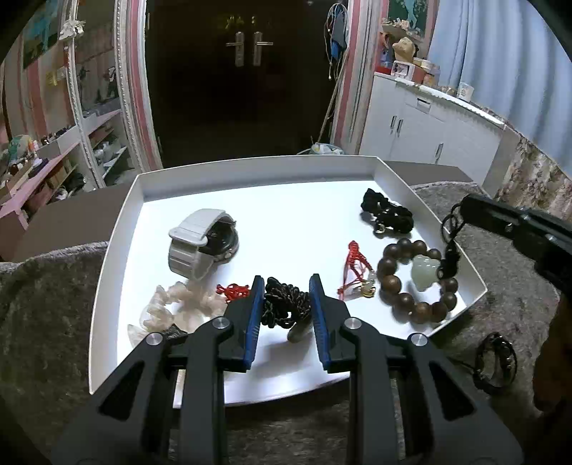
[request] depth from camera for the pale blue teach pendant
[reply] I can't find the pale blue teach pendant in this picture.
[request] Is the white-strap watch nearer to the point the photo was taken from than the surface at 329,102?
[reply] yes
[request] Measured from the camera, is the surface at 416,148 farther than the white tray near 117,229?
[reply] yes
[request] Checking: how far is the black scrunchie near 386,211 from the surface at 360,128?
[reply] They're about 59.8 in apart.
